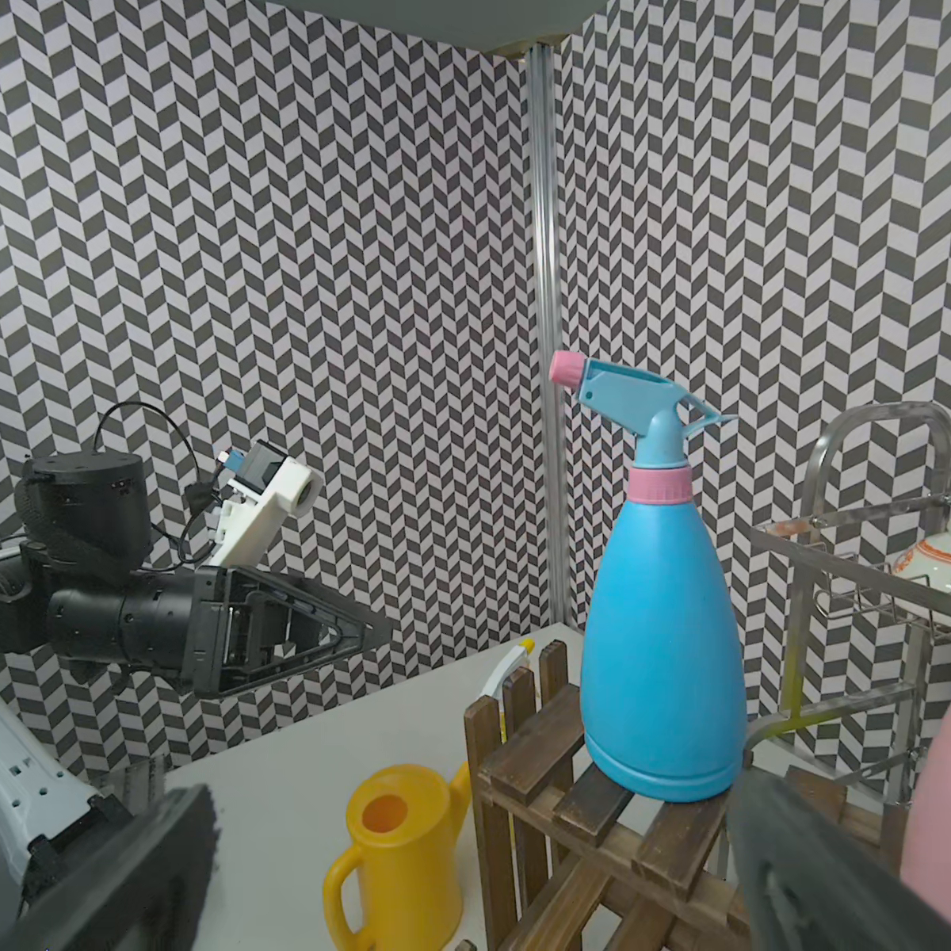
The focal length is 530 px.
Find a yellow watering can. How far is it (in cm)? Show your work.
Location: (408, 810)
Endpoints: (343, 853), (454, 862)
Span in pixels = √((454 - 343)² + (862 - 853)²) = 111 px
Physical span ≈ 9.7 cm
Distance = focal length · physical span / span in pixels = 530 · 9.7 / 111 = 46.3 cm
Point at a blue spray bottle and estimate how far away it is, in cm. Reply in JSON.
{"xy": [662, 662], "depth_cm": 24.0}
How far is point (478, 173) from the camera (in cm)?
84.7
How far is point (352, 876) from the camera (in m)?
0.530
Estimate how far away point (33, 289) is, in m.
0.615
